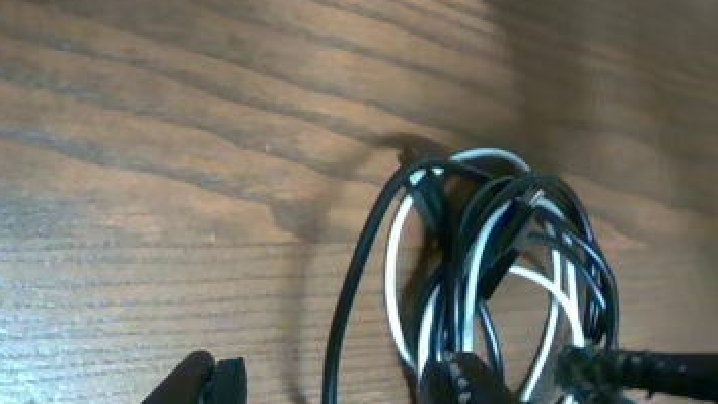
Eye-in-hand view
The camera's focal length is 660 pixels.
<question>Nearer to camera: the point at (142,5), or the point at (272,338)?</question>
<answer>The point at (142,5).</answer>
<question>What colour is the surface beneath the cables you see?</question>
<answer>The surface is brown with darker grain lines.</answer>
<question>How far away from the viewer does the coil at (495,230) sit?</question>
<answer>Approx. 9.3 inches.</answer>
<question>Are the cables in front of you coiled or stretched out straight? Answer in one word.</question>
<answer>Coiled</answer>
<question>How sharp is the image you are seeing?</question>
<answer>Somewhat blurry and low-resolution</answer>
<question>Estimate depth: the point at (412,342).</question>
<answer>Approx. 9.5 inches.</answer>
